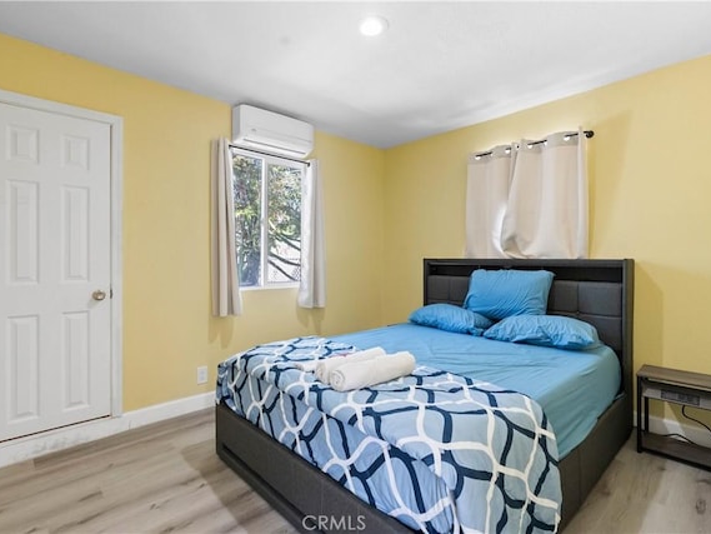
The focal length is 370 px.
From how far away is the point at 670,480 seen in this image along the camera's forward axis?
82.7 inches

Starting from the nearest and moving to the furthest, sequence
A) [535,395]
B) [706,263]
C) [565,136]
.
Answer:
[535,395] < [706,263] < [565,136]

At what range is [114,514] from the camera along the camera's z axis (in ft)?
5.80

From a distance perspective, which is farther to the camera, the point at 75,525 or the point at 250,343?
the point at 250,343

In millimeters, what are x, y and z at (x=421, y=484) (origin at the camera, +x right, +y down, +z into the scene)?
(215, 708, 1226)

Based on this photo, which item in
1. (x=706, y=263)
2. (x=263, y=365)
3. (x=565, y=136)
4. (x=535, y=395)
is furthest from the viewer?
(x=565, y=136)

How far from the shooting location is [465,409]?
4.47ft

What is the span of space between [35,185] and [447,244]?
11.0 ft

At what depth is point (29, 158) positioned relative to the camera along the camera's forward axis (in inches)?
88.4

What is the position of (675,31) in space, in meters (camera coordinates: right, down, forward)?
(1.86, -1.37, 2.22)

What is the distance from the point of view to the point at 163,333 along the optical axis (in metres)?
2.84

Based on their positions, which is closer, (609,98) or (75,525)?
(75,525)

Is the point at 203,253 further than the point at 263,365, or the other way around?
the point at 203,253

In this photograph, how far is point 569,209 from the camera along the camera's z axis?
300 centimetres

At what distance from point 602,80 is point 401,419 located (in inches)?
115

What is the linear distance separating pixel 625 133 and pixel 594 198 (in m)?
0.49

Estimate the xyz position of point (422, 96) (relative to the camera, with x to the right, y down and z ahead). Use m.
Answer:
(0.55, -1.39, 3.09)

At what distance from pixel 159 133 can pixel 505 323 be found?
2922 mm

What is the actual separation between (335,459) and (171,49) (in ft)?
8.44

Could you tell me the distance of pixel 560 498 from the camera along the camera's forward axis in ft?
4.71

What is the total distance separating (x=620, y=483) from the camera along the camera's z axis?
6.78 feet

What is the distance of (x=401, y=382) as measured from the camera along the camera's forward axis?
169 cm

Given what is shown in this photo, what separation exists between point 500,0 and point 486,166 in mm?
1672
